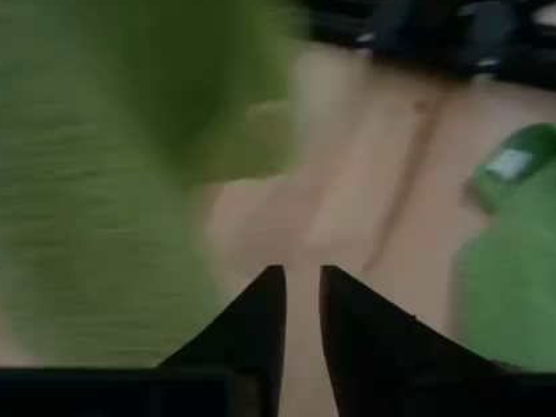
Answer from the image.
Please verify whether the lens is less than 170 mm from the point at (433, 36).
No.
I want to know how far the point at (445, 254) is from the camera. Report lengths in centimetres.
28.6 cm.
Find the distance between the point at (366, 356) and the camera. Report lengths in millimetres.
71 mm.
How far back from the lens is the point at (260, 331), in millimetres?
70 mm.
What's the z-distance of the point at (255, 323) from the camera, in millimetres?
73 mm.
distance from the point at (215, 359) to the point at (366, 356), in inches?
1.0 in.
